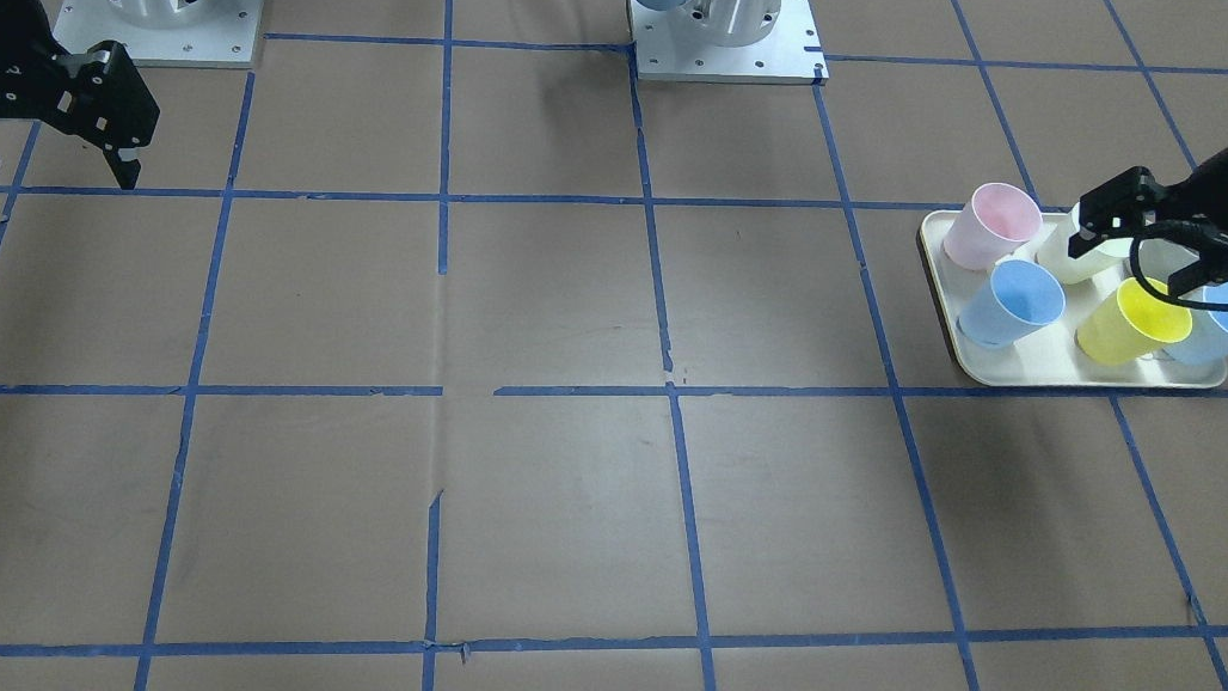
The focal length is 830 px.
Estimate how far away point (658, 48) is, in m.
1.089
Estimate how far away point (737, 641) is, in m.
0.747
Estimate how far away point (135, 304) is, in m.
0.883
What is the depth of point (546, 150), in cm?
101.0
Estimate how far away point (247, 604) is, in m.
0.743
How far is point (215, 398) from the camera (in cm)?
83.6
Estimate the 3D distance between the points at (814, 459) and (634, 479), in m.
0.184
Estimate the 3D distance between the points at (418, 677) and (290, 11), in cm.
82.1
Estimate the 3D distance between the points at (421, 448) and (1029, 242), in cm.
71.9
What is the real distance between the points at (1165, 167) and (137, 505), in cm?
125.1
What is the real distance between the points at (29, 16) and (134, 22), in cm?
68.7
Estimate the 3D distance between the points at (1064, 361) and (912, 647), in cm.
37.1
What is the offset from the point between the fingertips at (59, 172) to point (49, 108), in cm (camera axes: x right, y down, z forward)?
3.3, -2.8, -7.2
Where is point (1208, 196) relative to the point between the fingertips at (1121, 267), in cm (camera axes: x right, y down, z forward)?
-1.9, -5.2, -11.2
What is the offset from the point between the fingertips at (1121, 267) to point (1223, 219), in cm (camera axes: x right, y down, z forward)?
-1.5, -3.5, -12.0
